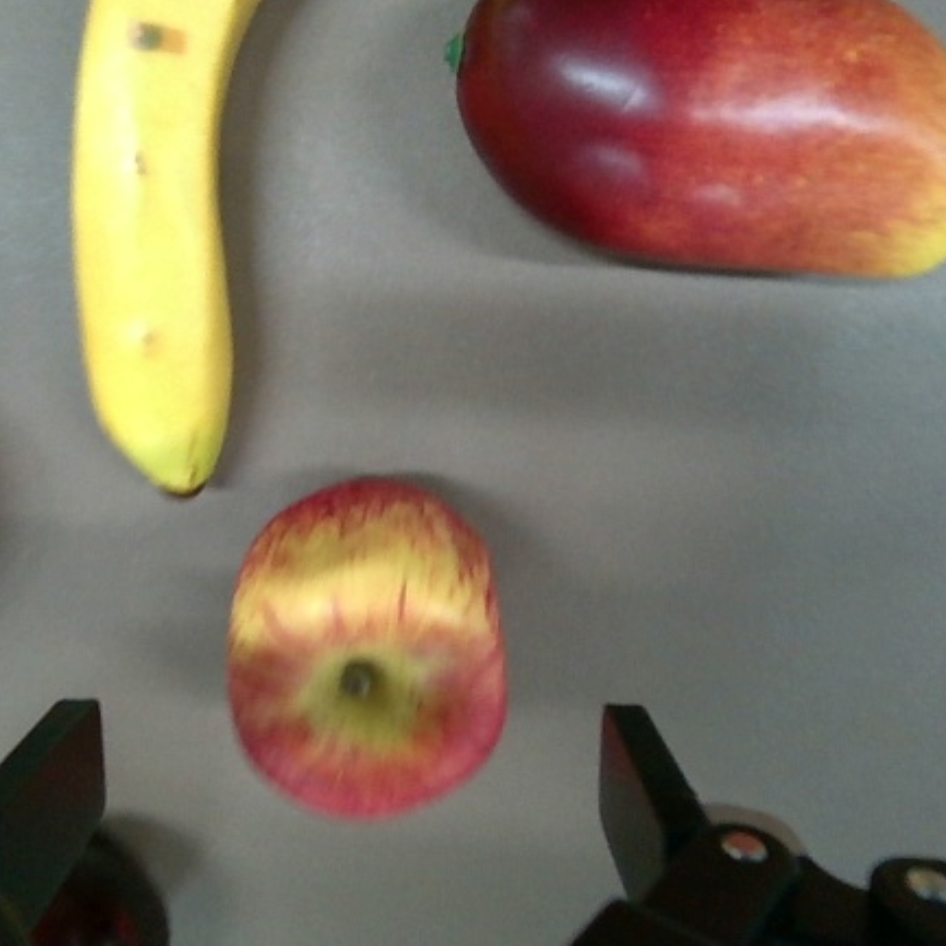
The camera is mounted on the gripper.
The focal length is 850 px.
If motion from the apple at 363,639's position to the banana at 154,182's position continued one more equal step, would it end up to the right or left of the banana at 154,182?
Left
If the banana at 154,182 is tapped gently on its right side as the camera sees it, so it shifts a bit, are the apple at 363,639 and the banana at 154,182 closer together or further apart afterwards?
Further apart
